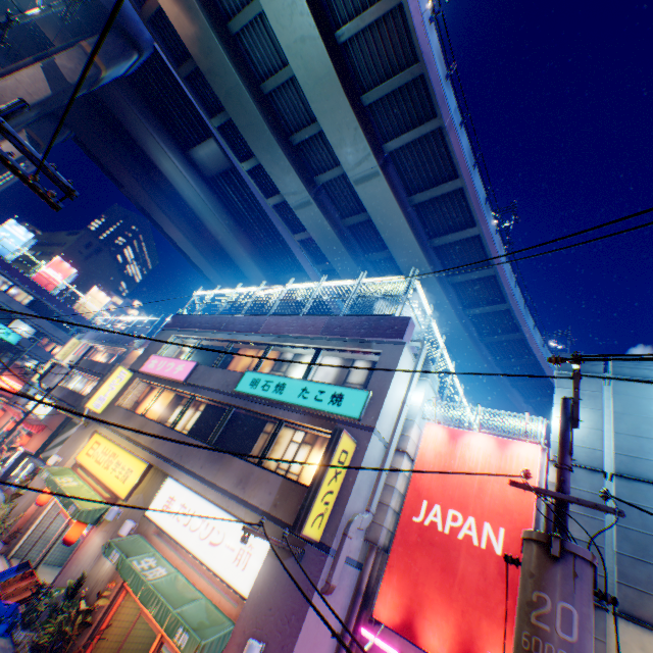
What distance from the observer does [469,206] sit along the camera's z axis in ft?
63.8

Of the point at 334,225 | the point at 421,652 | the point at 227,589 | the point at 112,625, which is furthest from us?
the point at 334,225

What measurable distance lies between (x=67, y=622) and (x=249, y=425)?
699 centimetres

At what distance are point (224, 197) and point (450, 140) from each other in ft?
66.5

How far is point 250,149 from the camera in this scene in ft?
75.7

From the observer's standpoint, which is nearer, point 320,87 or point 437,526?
point 437,526

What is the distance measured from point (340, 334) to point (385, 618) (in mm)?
7973

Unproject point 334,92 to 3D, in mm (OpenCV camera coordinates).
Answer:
(380, -11643, 16234)

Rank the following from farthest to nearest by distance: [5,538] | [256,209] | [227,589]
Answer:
[256,209]
[5,538]
[227,589]

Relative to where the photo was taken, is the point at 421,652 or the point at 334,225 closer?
the point at 421,652

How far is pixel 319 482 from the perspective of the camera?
7.77m

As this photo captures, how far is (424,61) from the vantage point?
49.4 ft

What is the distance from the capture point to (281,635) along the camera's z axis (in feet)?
22.4

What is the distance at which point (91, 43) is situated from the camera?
18.7 m

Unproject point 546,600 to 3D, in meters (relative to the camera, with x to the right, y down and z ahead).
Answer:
(2.71, 3.37, 4.02)

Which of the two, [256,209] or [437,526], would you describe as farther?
[256,209]

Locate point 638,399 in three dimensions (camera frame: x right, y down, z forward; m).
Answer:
(7.39, 1.73, 7.74)

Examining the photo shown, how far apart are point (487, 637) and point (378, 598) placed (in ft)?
7.73

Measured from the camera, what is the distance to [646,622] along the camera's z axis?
562 centimetres

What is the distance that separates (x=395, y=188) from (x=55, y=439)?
28811 millimetres

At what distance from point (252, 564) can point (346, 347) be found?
6.74 m

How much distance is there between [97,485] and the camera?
13.6m

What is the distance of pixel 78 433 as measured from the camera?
1667cm
